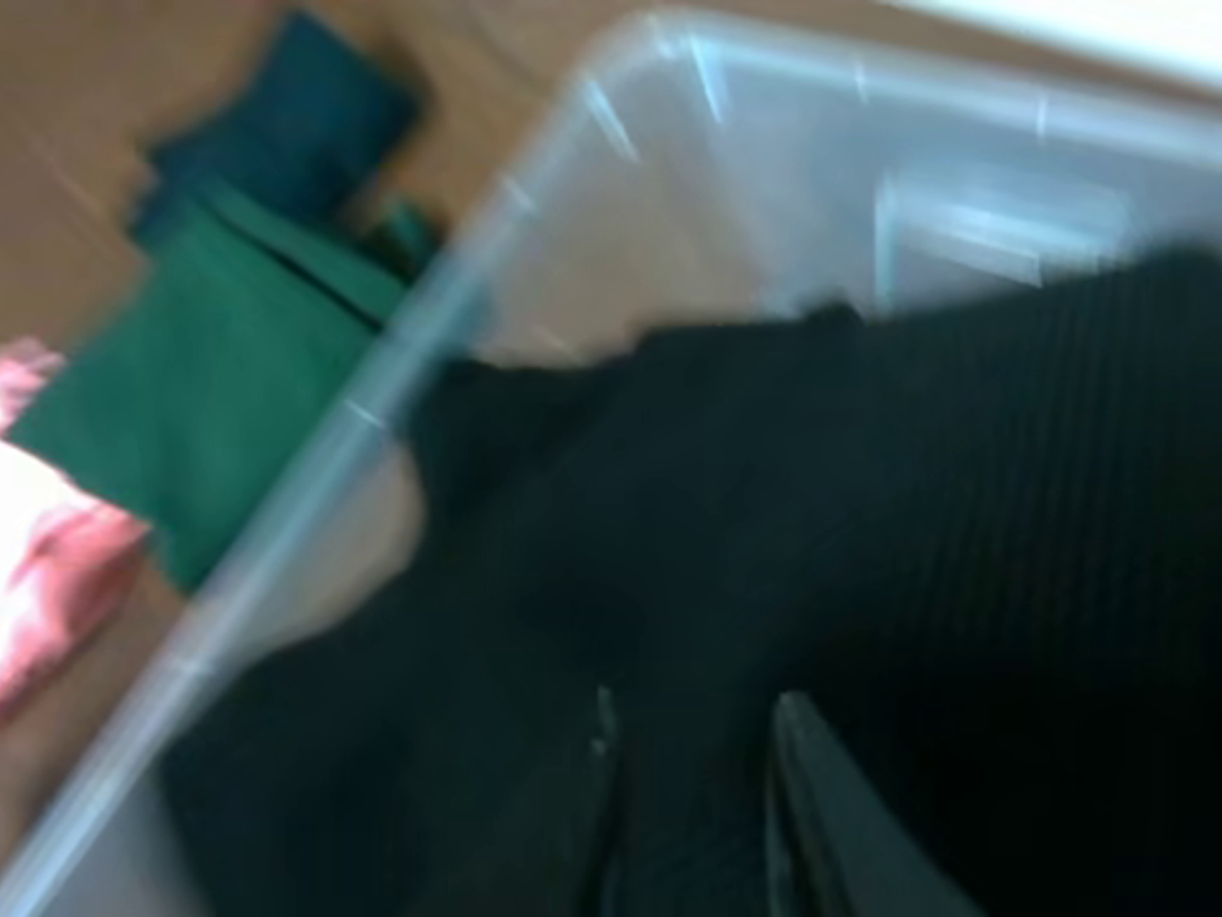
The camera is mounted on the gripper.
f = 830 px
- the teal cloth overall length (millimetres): 154
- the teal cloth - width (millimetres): 100
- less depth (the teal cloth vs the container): container
